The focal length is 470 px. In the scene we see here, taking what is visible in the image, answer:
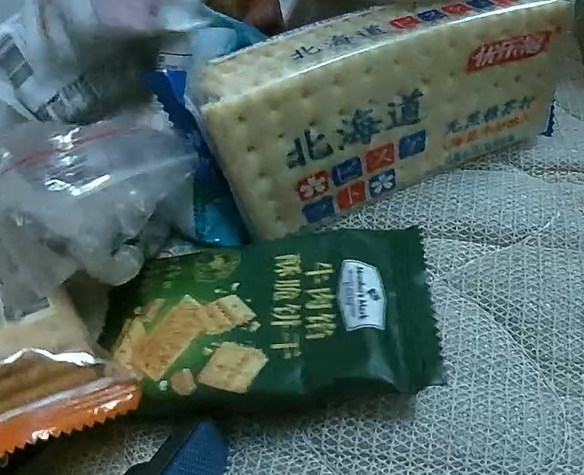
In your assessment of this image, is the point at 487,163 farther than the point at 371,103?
Yes

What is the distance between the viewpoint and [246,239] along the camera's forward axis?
0.144 meters

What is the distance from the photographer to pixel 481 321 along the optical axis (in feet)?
0.363

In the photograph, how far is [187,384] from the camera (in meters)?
0.104

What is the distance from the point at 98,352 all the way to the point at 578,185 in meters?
0.149

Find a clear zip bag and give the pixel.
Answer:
(82,195)

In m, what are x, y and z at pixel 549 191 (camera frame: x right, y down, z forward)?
(0.081, -0.016, 0.134)

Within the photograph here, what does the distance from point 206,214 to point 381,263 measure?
0.056 m

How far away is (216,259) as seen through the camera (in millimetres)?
127

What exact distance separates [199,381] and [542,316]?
3.39 inches

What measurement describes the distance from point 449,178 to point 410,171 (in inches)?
0.55

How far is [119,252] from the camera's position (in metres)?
0.114

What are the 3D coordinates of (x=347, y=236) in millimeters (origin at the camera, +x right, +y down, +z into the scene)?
(14, 0, 123)

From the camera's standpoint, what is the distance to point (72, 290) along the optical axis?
0.113m

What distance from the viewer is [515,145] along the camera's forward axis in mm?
153

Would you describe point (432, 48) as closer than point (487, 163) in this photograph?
Yes

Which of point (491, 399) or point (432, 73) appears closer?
point (491, 399)

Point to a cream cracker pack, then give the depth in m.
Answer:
[388, 111], 0.130 m

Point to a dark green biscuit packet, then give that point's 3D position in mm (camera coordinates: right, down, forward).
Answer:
[281, 325], at (-3, 20, 109)

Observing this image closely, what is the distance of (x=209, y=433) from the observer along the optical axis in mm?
103
